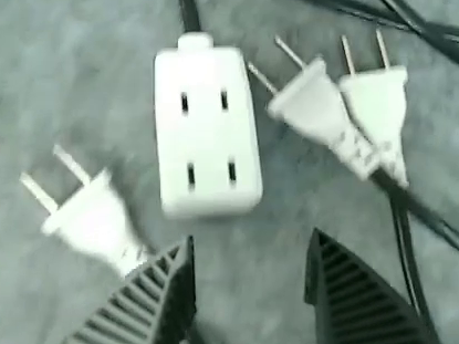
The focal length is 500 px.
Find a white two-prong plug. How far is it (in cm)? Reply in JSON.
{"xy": [92, 222], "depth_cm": 14.7}
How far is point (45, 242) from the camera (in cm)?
14.6
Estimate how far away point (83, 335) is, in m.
0.09
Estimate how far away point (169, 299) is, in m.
0.10
